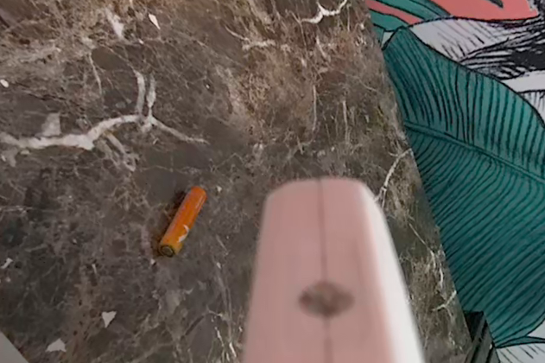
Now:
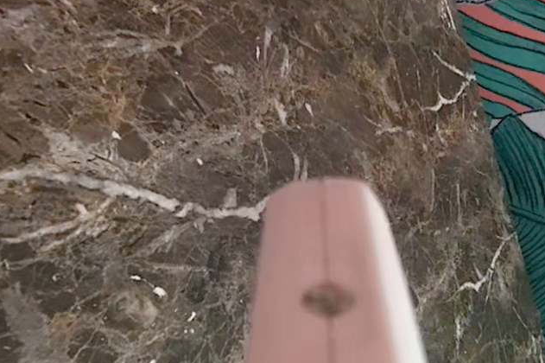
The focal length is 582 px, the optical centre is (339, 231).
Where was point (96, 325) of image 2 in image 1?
out of view
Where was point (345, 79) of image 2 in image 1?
out of view
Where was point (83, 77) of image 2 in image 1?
out of view
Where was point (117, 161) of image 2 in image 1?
out of view
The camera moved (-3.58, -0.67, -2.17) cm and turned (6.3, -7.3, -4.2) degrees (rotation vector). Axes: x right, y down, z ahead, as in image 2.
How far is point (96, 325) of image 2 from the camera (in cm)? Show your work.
In image 1: out of view, so can't triangulate
Depth ≈ 22.3 cm
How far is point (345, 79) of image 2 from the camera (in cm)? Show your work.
In image 1: out of view, so can't triangulate
Depth ≈ 42.2 cm
